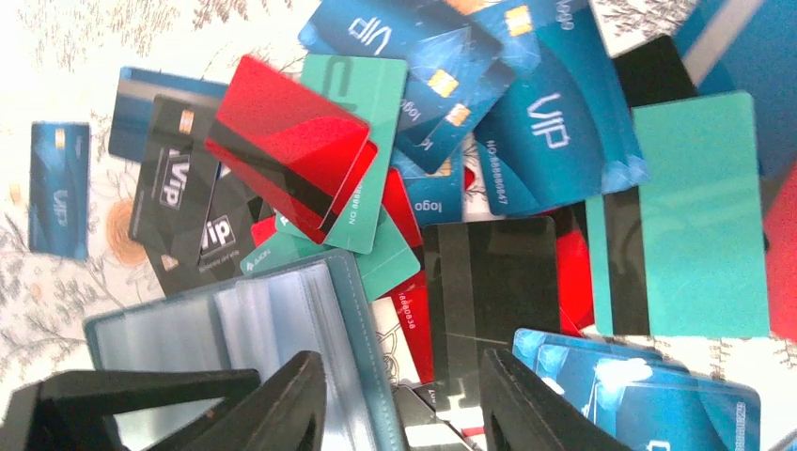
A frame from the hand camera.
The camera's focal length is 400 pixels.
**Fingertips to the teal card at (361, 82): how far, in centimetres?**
13.3

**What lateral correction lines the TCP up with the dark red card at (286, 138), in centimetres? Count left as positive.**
+6.0

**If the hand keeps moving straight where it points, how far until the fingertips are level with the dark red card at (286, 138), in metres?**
0.121

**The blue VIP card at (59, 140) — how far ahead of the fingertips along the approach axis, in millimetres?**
176

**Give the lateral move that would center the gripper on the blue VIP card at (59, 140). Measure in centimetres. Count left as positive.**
+22.3

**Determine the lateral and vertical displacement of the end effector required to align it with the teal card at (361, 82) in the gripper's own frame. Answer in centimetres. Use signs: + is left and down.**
+2.3, -5.4

